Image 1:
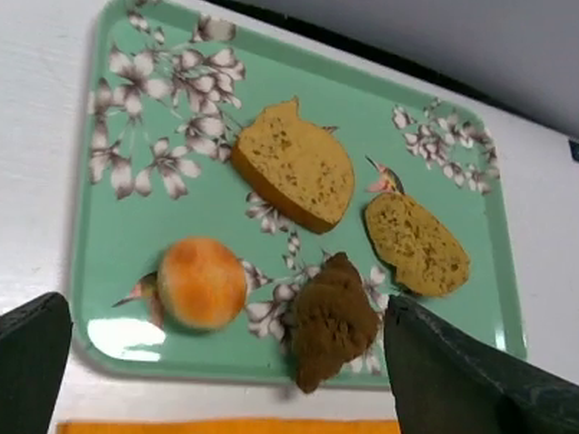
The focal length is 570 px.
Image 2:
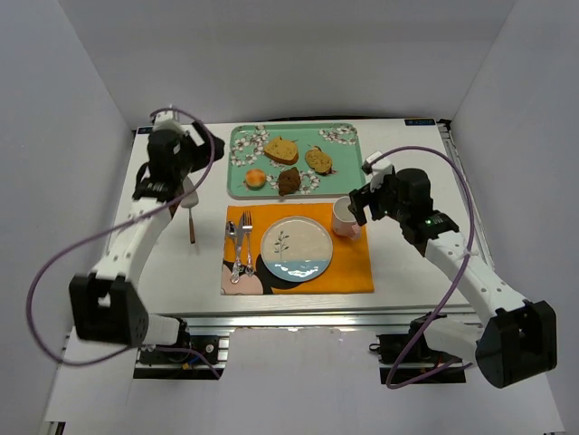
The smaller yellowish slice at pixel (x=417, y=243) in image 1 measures 0.061 meters across.
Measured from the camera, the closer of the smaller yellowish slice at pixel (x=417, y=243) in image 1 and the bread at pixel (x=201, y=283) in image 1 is the bread.
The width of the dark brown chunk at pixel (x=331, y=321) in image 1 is 0.075 meters.
